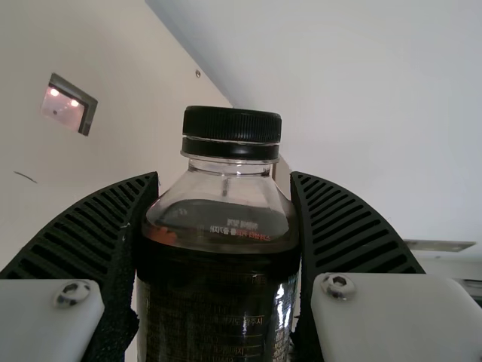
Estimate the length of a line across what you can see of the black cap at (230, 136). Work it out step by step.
Actual span ≈ 1.7 cm
Edge pixels: (229, 158), (233, 108)
Apparent span = √((233 − 229)² + (158 − 108)²) = 50 px
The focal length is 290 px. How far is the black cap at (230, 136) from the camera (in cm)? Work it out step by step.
Distance from the camera = focal length × actual span ÷ apparent span = 290 × 1.7 ÷ 50 = 9.9 cm
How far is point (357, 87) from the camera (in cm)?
58.3
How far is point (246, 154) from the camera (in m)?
0.102
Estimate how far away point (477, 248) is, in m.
1.259
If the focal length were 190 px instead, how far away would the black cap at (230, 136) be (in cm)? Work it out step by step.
Distance from the camera = focal length × actual span ÷ apparent span = 190 × 1.7 ÷ 50 = 6.5 cm
